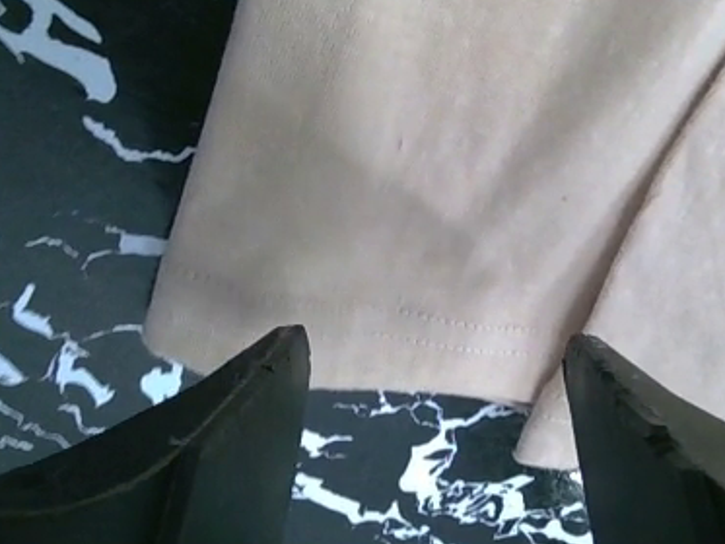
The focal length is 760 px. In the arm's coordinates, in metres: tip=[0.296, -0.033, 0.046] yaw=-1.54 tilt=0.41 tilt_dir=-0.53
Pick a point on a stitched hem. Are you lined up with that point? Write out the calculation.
Stitched hem: at (446, 315)
Going straight down, the gripper lands at: (406, 263)
Gap right in the picture ≈ 0.010 m
Gap up in the picture ≈ -0.015 m
Picture right, in the arm's axes = (cos(yaw), sin(yaw)) = (cos(-1.54), sin(-1.54)) = (0.031, -1.000)
Picture up, in the arm's axes = (-sin(yaw), cos(yaw)) = (1.000, 0.031)
Move = gap right · picture right + gap up · picture up = 0.010 · (0.031, -1.000) + (-0.015) · (1.000, 0.031) = (-0.015, -0.010) m
New position = tip + move = (0.296, -0.033) + (-0.015, -0.010) = (0.281, -0.043) m
Distance to move = √((-0.015)² + (-0.010)²) = 0.018 m
Lined up (within 0.02 m)? 0.018 < 0.02, so yes
